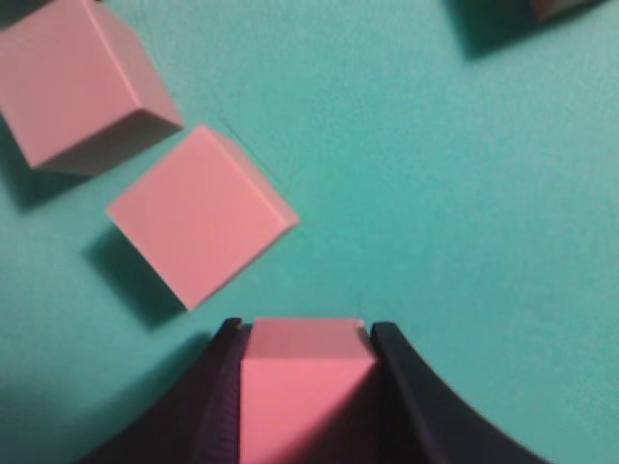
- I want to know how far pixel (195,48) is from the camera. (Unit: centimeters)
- 13.6 centimeters.
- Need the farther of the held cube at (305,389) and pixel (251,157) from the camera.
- Pixel (251,157).
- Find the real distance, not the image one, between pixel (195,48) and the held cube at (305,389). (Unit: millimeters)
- 97 millimeters.
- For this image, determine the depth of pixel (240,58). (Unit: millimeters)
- 135 millimeters.
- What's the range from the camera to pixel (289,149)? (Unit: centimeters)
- 13.5 centimeters.
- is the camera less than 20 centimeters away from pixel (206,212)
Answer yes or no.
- Yes.
